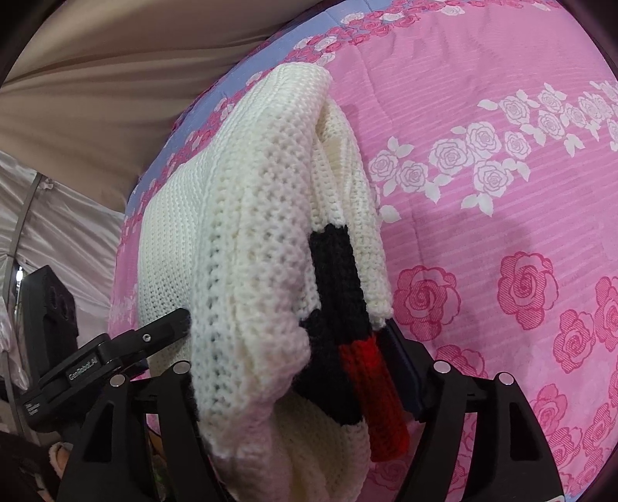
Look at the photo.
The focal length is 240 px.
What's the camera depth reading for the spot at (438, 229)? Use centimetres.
Approximately 10.0 centimeters.
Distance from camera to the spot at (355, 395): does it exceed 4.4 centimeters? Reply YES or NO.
YES
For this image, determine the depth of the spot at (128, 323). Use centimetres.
36.0 centimeters.
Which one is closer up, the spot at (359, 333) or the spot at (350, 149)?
Pretty sure it's the spot at (359, 333).
